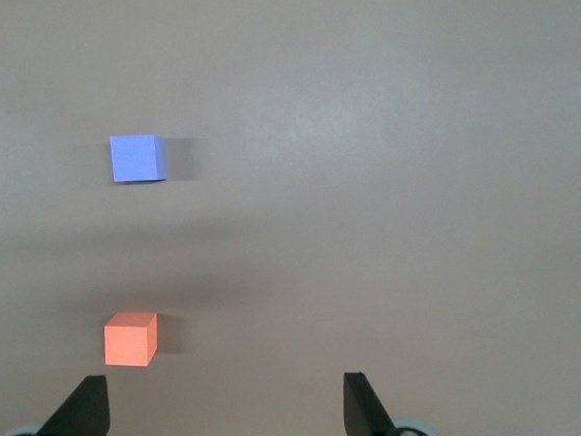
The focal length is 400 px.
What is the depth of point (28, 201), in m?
0.599
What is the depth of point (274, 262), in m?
0.610
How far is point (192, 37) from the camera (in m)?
0.556
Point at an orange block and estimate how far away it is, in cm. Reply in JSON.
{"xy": [131, 332], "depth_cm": 57.1}
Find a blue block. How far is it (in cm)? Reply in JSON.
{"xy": [139, 155], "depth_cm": 52.9}
